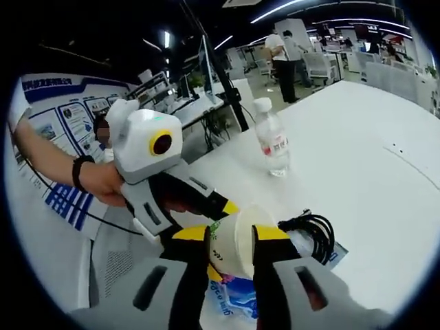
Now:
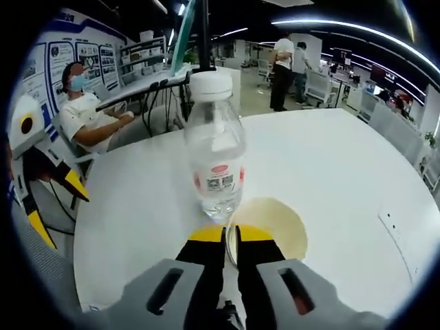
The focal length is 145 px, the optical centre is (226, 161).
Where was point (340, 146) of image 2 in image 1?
[344, 111]
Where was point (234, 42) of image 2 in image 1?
[225, 52]
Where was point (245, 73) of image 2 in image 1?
[249, 77]
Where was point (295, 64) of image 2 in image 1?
[290, 53]
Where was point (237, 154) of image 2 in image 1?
[282, 130]
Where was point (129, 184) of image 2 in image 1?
[212, 181]
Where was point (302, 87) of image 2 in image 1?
[304, 72]
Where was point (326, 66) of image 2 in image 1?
[317, 42]
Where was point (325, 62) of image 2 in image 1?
[315, 38]
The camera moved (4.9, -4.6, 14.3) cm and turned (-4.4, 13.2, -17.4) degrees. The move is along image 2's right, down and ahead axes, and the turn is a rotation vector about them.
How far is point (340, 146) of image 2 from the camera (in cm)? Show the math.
In image 1: (344, 111)
Lens distortion: too large to triangulate
Depth: about 32.6 cm
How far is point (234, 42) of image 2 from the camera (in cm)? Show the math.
In image 1: (225, 52)
Lens distortion: too large to triangulate
Depth: about 363.4 cm
